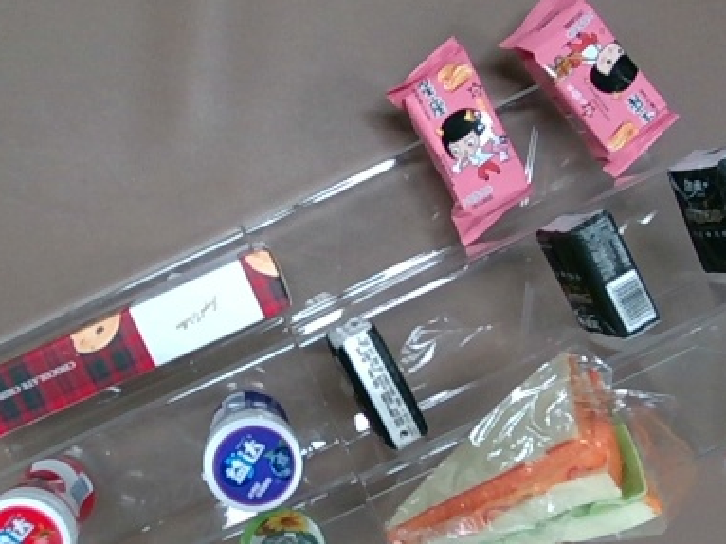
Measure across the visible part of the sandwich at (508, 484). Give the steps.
True span ≈ 14.0 cm
Edge pixels: (392, 542), (627, 427)
Apparent span = √((627 - 392)² + (542 - 427)²) = 262 px
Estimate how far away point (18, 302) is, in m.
0.55
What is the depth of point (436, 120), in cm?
47.6
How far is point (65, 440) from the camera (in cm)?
55.4
